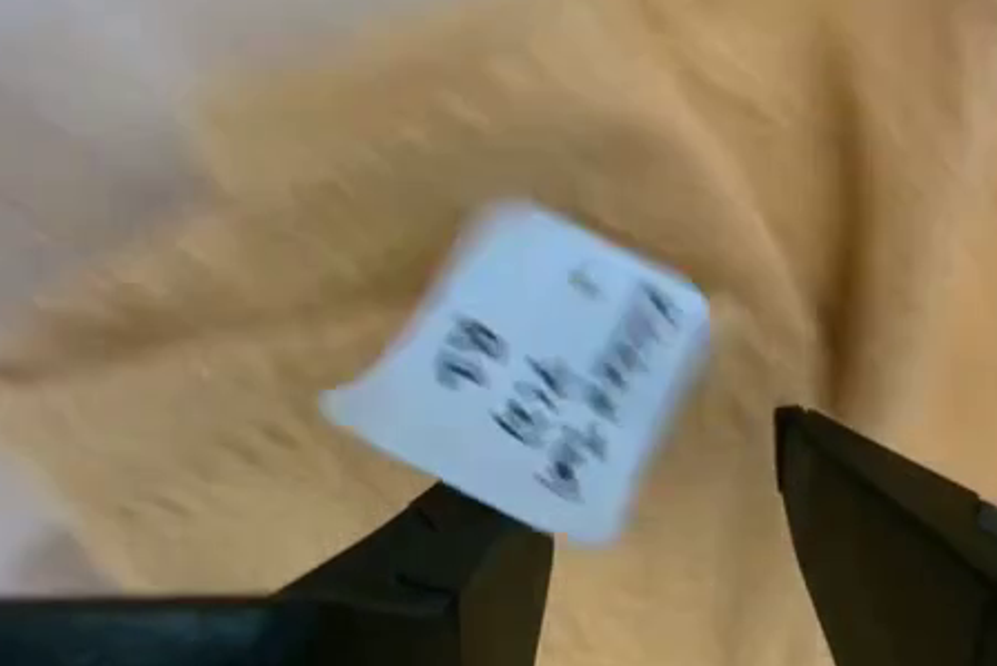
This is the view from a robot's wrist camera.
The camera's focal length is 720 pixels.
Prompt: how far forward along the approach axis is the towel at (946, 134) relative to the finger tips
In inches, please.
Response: 1.1 in more.

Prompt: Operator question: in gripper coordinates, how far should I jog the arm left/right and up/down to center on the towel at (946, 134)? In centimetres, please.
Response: The sideways and vertical offset from the gripper's axis to the towel at (946, 134) is 4.8 cm right and 4.4 cm up.

